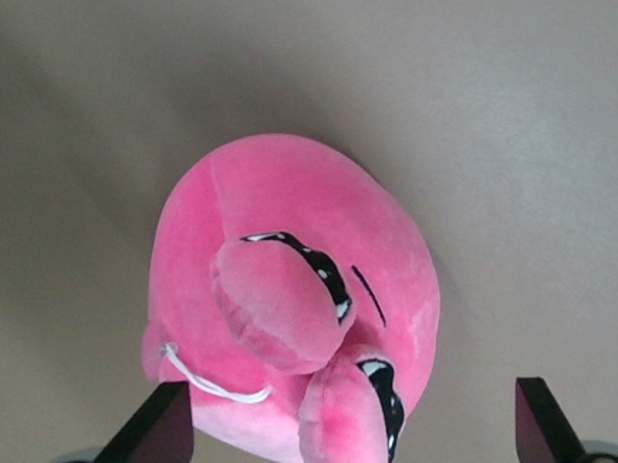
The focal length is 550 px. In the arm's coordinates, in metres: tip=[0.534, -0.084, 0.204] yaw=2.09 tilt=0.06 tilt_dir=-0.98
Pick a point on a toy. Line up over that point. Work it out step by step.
Toy: pixel (296, 296)
Going straight down, the gripper lands at: (375, 295)
Error right in the image ~ -0.022 m
Error up in the image ~ 0.020 m
Image right, in the arm's axes = (cos(yaw), sin(yaw)) = (cos(2.09), sin(2.09)) = (-0.496, 0.868)
Image up, in the arm's axes = (-sin(yaw), cos(yaw)) = (-0.868, -0.496)
Move = error right * image right + error up * image up = -0.022 * (-0.496, 0.868) + 0.020 * (-0.868, -0.496) = (-0.006, -0.029) m
New position = tip + move = (0.534, -0.084) + (-0.006, -0.029) = (0.528, -0.113) m
Distance to move = sqrt((-0.006)**2 + (-0.029)**2) = 0.030 m
Lined up before the move (within 0.02 m)? 0.030 >= 0.02, so no
